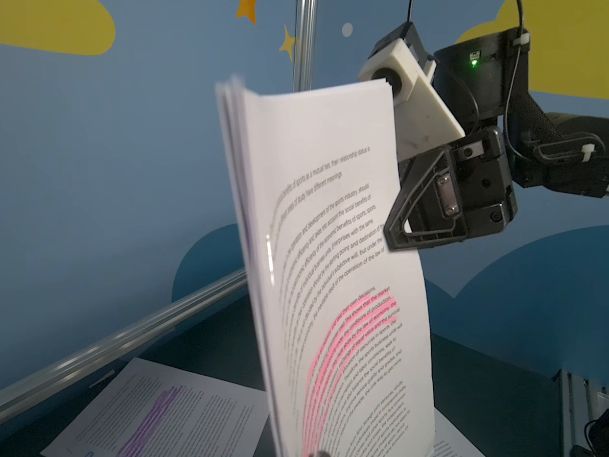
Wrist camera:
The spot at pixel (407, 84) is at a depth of 0.238 meters.
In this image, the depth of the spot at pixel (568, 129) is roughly 0.286 meters.
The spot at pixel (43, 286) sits 0.472 meters from the camera.
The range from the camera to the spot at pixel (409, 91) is 0.241 meters.
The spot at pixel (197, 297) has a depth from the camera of 0.672 meters.
